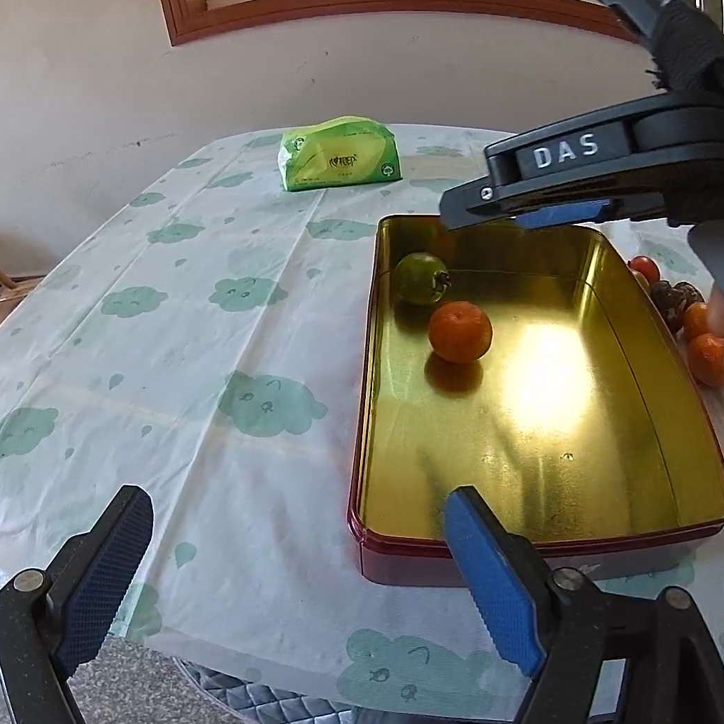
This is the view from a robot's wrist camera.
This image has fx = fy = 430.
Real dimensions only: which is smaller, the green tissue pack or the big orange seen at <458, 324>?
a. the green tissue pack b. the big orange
b
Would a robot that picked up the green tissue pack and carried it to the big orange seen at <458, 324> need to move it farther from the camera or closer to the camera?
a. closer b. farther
a
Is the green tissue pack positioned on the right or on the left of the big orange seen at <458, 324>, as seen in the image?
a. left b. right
a
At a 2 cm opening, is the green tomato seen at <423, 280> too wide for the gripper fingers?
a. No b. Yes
b
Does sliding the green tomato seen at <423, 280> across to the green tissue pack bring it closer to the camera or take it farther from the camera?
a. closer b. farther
b
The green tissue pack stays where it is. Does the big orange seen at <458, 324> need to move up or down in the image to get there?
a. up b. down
a
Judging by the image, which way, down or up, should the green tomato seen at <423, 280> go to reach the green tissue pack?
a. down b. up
b
